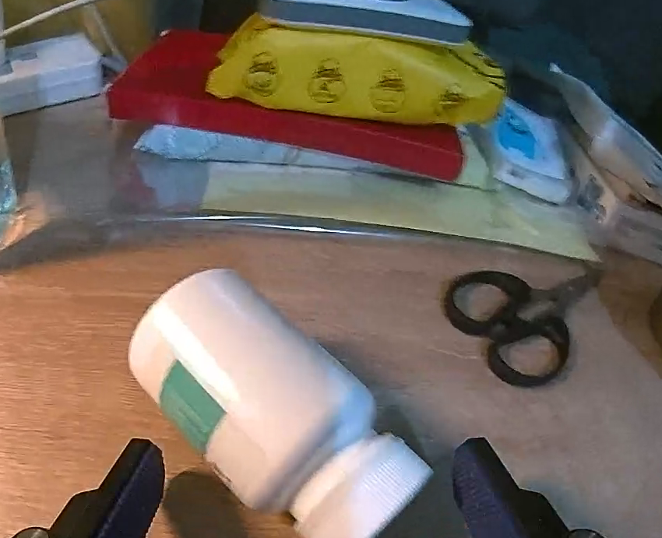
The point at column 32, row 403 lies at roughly 12.3 centimetres from the camera.
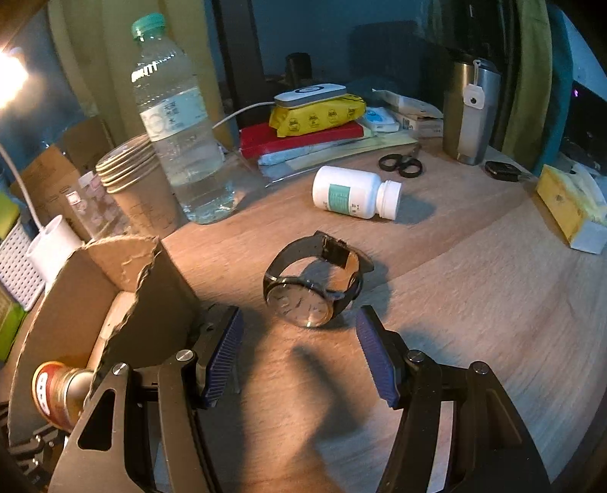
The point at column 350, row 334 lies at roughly 14.1 centimetres from the camera.
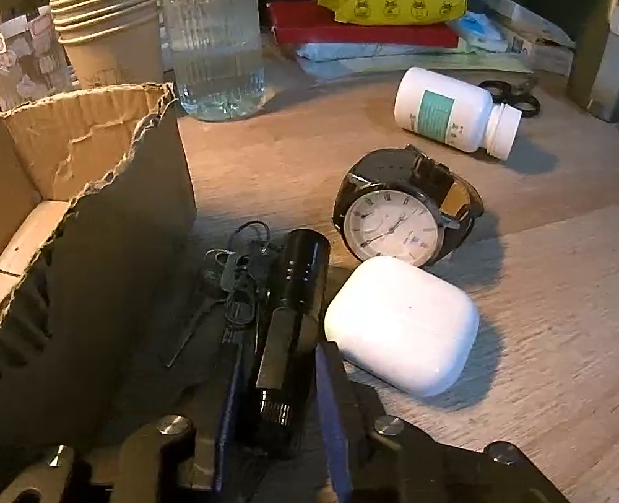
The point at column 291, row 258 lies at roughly 14.2 centimetres from the camera.
